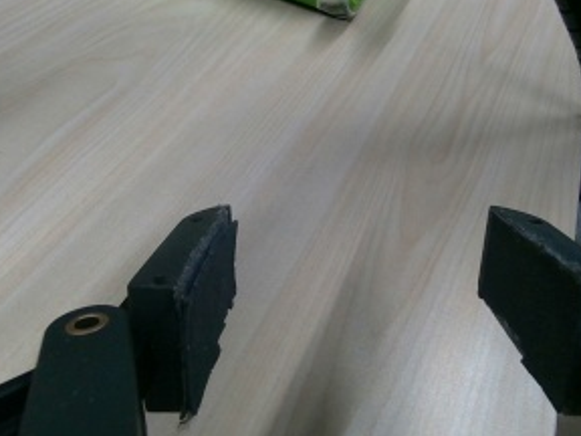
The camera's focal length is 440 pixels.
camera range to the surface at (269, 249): 17.7 cm.
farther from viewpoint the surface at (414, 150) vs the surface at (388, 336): The surface at (414, 150).
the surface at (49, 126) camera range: 20.5 cm.
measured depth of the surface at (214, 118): 21.6 cm.
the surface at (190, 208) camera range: 18.5 cm.
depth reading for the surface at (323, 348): 15.6 cm.
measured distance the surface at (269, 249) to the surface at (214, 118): 7.8 cm.
